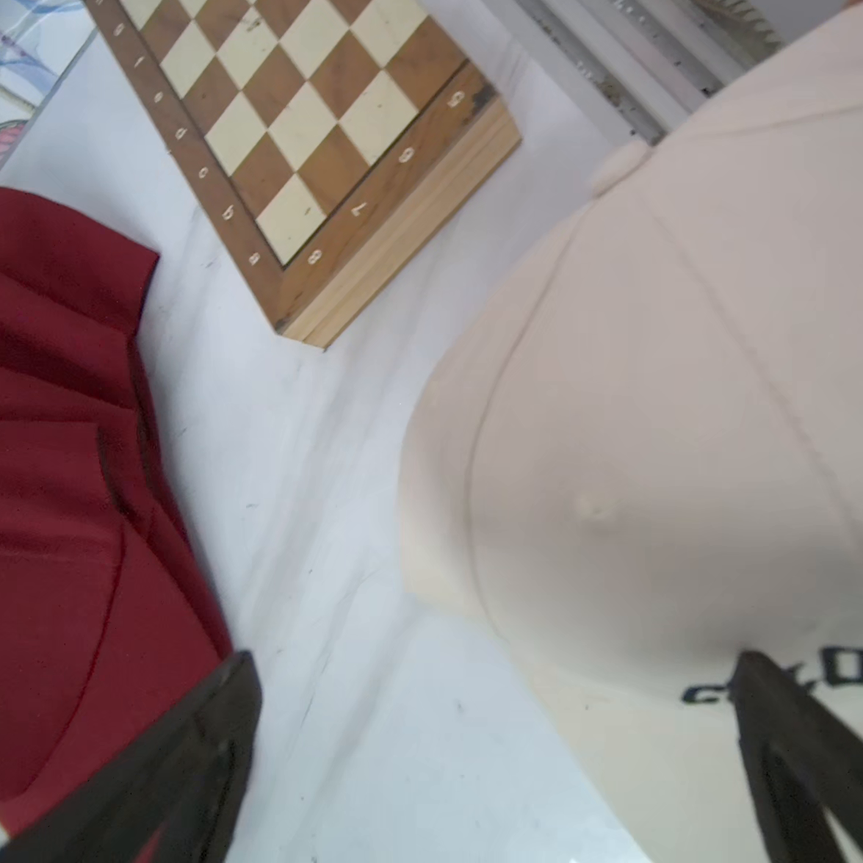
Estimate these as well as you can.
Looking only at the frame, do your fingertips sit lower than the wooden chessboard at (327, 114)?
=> Yes.
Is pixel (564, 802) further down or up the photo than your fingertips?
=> Pixel (564, 802) is further down in the photo.
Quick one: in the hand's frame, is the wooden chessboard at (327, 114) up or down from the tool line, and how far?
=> You'd move 10 centimeters up.
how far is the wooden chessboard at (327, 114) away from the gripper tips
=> 20 centimeters, roughly.
